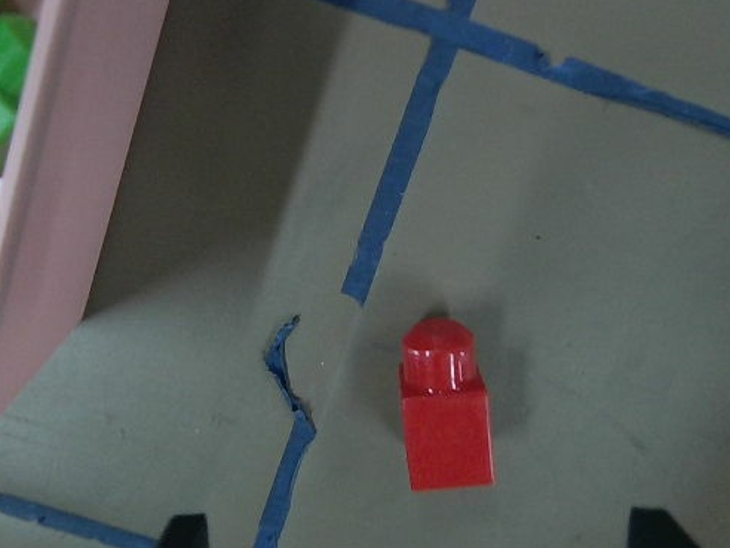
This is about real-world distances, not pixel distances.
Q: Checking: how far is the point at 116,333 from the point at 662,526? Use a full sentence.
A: The segment joining the point at 116,333 and the point at 662,526 has a length of 20.6 centimeters.
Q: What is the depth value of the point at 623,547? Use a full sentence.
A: Measured from the camera, the point at 623,547 is 29.2 centimeters away.
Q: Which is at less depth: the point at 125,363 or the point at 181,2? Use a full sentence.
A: In the depth comparison of the point at 125,363 and the point at 181,2, the closer one is the point at 181,2.
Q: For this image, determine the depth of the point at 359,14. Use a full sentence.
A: The camera sees the point at 359,14 at a depth of 23.5 centimeters.
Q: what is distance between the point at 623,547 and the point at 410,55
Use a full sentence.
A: Going straight from the point at 623,547 to the point at 410,55 covers 22.1 centimeters.
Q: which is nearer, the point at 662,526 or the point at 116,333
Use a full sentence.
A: Looking at the point at 662,526 and the point at 116,333, what sits nearer the lens is the point at 662,526.
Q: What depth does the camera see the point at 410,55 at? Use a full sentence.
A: Along the camera's viewing axis, the point at 410,55 is 23.9 centimeters out.
